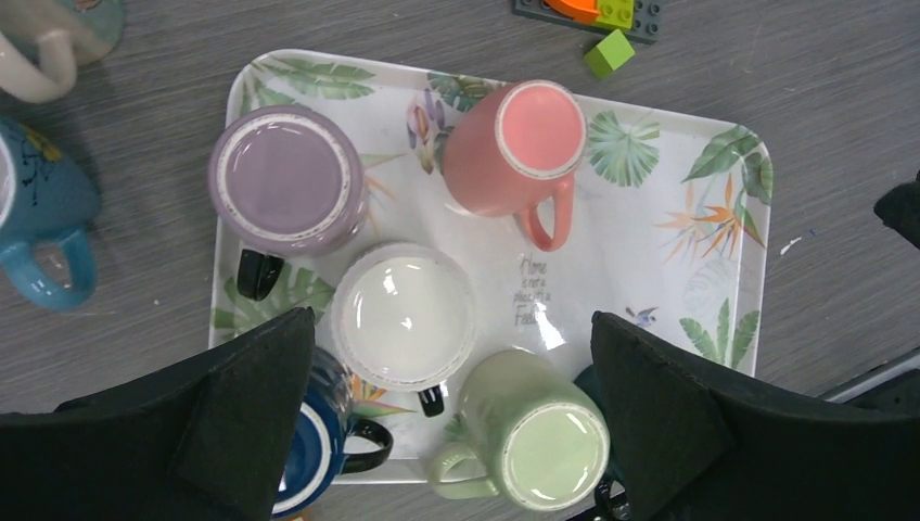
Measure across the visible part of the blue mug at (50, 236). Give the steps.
Physical size ~ 9.1 cm
Edge pixels: (50, 142), (50, 308)
Size in the image = 308 - 142 = 166 px
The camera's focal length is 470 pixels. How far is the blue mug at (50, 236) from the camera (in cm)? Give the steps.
Distance from the camera = focal length * physical size / size in the image = 470 * 9.1 / 166 = 25.8 cm
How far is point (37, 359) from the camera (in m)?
0.311
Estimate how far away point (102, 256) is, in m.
0.317
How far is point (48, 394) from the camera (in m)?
0.314
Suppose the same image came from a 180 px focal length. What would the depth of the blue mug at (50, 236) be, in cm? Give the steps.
Distance from the camera = focal length * physical size / size in the image = 180 * 9.1 / 166 = 9.9 cm
